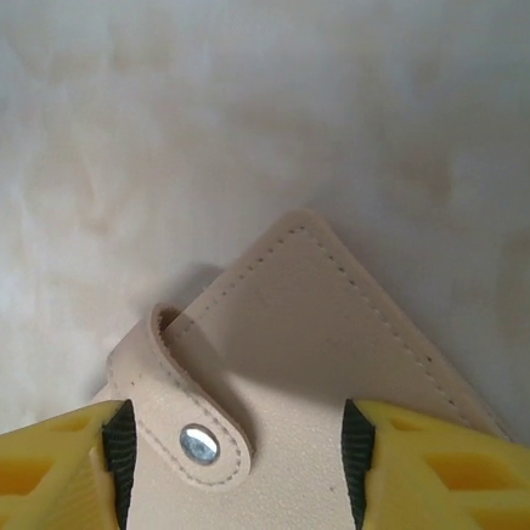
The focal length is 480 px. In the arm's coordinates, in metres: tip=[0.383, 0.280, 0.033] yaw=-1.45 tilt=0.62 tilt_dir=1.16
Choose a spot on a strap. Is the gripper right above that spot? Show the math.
Strap: pixel (173, 405)
Where the gripper would land: (262, 405)
Offset right in the image ≈ -0.018 m
Offset up in the image ≈ -0.002 m
Image right, in the arm's axes = (cos(yaw), sin(yaw)) = (cos(-1.45), sin(-1.45)) = (0.121, -0.993)
Image up, in the arm's axes = (-sin(yaw), cos(yaw)) = (0.993, 0.121)
Move = offset right * image right + offset up * image up = -0.018 * (0.121, -0.993) + (-0.002) * (0.993, 0.121) = (-0.004, 0.018) m
New position = tip + move = (0.383, 0.280) + (-0.004, 0.018) = (0.379, 0.298) m
Distance to move = sqrt((-0.004)^2 + 0.018^2) = 0.018 m
Lined up (within 0.02 m)? 0.018 < 0.02, so yes
